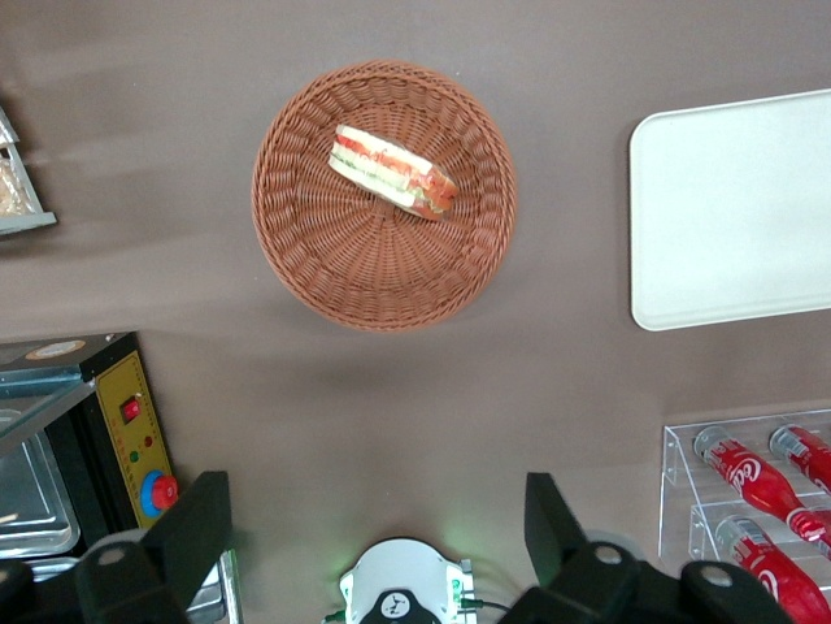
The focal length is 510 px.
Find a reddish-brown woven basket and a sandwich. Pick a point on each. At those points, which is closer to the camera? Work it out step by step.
Reddish-brown woven basket: pixel (313, 260), depth ≈ 60.8 cm
Sandwich: pixel (391, 173), depth ≈ 48.9 cm
Comparison: 48.9 < 60.8
Closer to the camera: sandwich
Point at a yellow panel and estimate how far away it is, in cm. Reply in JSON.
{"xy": [131, 416], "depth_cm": 61.6}
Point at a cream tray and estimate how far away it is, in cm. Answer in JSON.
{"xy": [740, 209], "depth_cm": 61.3}
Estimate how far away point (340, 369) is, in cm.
67.3
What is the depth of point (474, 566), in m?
0.774
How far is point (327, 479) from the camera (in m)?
0.724
